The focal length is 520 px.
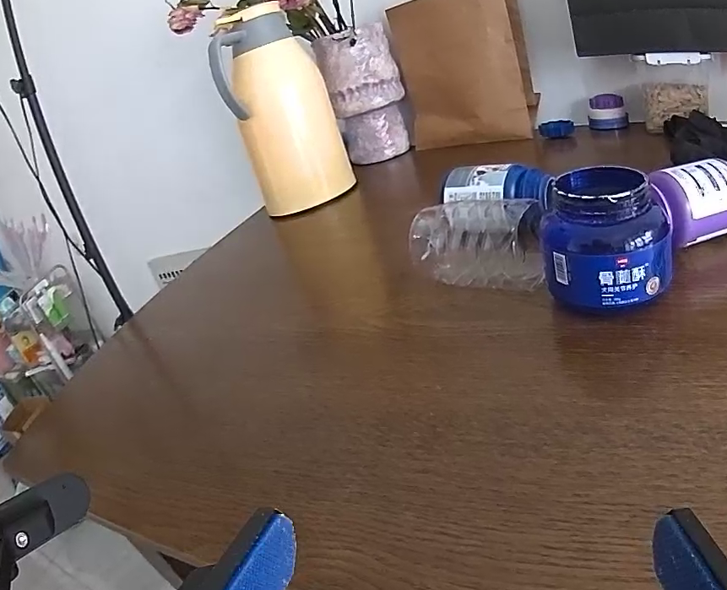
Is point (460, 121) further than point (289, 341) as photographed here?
Yes

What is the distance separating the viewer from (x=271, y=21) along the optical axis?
25.25 inches

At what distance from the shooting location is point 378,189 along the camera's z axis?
716 millimetres

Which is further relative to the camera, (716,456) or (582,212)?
(582,212)

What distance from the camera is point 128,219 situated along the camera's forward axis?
1.43 m

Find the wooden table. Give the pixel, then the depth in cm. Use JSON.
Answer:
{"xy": [482, 431], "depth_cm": 25.8}

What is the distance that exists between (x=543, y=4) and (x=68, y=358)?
6.138ft

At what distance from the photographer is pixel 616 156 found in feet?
1.90

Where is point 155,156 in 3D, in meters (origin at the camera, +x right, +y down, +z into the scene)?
(-0.550, -0.367, 1.247)

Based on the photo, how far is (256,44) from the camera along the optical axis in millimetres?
642

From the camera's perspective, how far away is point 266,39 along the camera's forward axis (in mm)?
643

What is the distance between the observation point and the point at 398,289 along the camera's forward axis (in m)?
0.43

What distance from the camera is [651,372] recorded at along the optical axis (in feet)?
0.82

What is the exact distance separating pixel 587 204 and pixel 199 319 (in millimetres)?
393

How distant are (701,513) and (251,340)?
36.5cm

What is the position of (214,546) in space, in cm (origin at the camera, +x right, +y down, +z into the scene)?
(-8.6, 13.0, 25.0)

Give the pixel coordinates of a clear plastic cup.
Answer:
(478,246)

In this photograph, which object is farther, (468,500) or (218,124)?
(218,124)

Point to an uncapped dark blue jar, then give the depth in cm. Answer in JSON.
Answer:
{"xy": [606, 246], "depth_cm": 27.7}

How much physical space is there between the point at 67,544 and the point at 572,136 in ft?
6.23
